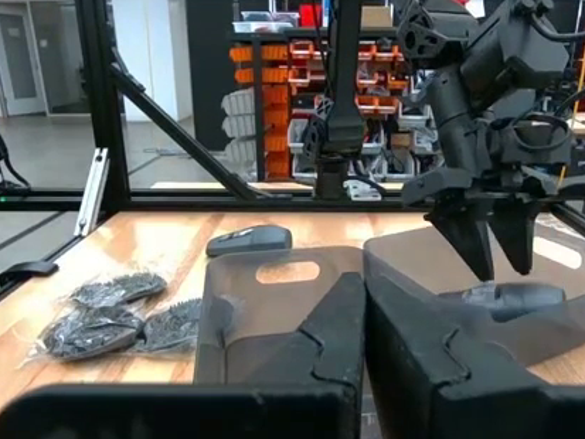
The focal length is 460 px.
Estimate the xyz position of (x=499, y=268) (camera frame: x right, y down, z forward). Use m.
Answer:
(0.223, 0.053, 0.485)

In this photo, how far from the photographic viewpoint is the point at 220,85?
3.664 m

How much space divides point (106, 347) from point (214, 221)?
35.9 centimetres

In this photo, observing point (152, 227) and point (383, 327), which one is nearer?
point (383, 327)

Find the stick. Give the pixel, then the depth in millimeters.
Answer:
(514,296), 399 millimeters

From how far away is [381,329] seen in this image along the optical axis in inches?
3.18

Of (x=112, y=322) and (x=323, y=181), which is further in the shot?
(x=323, y=181)

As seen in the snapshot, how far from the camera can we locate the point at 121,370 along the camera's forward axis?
38.1cm

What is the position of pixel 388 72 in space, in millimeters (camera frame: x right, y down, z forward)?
(480, -729, 2256)

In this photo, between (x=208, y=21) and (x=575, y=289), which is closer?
(x=575, y=289)

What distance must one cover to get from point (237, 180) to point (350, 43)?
0.286 m

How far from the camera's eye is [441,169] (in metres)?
0.370

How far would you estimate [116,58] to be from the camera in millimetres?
732

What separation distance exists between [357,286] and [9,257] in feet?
10.865

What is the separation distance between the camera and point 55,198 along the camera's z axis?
0.819 metres

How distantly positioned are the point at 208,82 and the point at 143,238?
325.0cm

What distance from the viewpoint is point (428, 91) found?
437mm

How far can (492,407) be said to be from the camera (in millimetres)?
42
